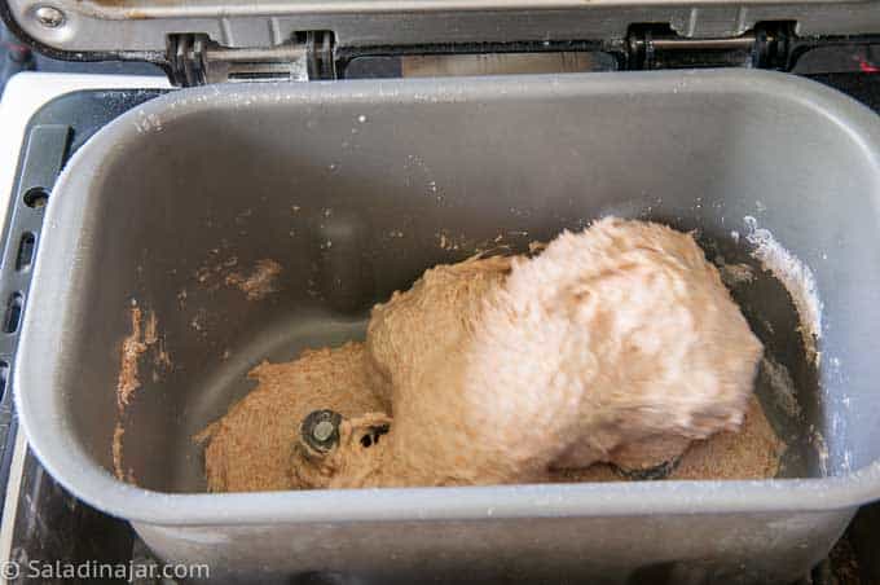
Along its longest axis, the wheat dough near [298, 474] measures 18.3 cm.
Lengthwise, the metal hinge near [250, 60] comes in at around 5.2 cm.
